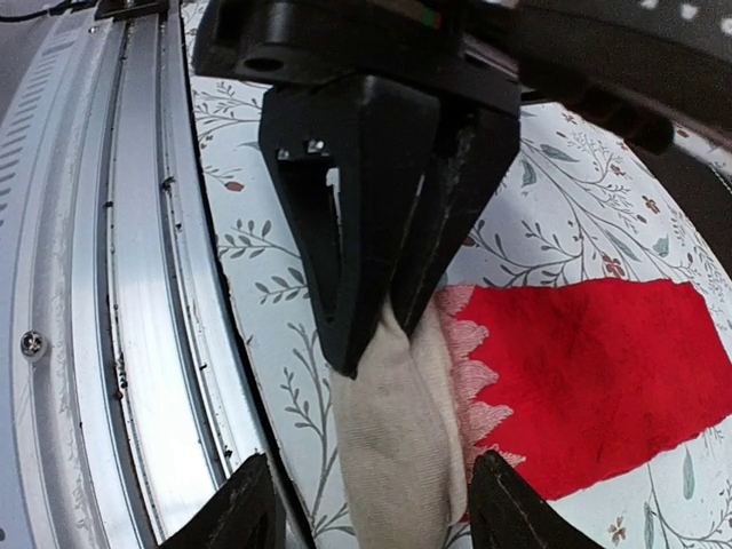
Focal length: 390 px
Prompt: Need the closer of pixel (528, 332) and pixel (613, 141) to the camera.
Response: Pixel (528, 332)

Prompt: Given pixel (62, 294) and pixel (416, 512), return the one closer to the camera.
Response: Pixel (416, 512)

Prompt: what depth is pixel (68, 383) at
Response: 10.1 cm

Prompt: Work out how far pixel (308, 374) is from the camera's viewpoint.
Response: 12.4 cm

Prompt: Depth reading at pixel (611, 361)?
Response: 13.2 cm

